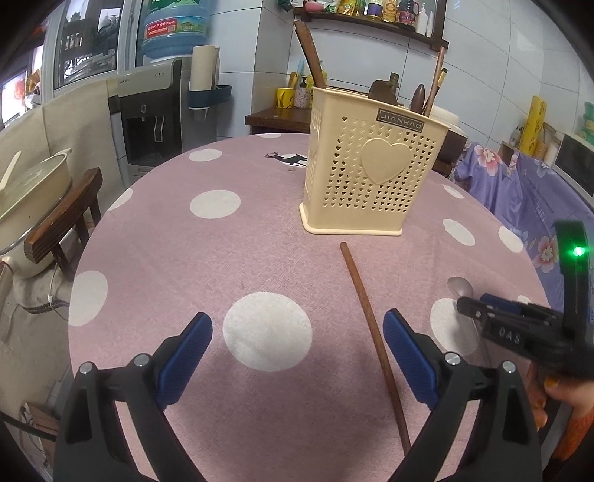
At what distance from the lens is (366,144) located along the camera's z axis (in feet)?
0.615

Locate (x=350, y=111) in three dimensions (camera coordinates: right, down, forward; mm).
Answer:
(45, -118, 164)

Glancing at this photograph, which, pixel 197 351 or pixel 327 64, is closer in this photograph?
pixel 197 351

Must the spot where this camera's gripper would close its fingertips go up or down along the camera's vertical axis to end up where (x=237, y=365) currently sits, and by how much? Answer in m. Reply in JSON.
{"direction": "down", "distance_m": 0.048}

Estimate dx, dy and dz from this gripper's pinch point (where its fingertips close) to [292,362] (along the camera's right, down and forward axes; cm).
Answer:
(-0.3, 4.7, 2.1)

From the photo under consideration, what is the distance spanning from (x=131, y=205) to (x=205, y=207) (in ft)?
0.410

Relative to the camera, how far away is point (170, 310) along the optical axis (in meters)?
0.167

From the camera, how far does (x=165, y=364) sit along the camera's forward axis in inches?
2.57

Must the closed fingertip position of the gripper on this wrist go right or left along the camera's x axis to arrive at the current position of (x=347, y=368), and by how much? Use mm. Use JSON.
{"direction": "right", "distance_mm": 37}

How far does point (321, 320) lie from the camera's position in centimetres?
18.0

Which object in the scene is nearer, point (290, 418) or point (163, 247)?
point (290, 418)

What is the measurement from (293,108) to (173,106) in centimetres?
58.2

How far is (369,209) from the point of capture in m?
0.248

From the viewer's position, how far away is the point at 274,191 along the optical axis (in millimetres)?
323

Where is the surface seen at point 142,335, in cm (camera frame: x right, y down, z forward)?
(-12.6, 7.0, 14.4)

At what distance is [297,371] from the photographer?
0.146 meters

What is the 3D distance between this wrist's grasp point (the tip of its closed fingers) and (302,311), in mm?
57

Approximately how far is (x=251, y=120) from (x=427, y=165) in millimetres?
744

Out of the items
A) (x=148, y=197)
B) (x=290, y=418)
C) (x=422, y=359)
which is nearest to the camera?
(x=422, y=359)

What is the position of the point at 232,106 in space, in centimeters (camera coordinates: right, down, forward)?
(-27.1, -59.5, 78.2)

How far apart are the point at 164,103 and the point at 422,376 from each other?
0.866 m

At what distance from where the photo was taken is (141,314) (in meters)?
0.157

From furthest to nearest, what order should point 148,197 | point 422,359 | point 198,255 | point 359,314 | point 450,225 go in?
point 450,225 → point 148,197 → point 198,255 → point 359,314 → point 422,359

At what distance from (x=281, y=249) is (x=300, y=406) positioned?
6.05 inches

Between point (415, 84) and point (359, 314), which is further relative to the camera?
point (415, 84)

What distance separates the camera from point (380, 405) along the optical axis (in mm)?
128

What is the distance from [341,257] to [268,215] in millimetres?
103
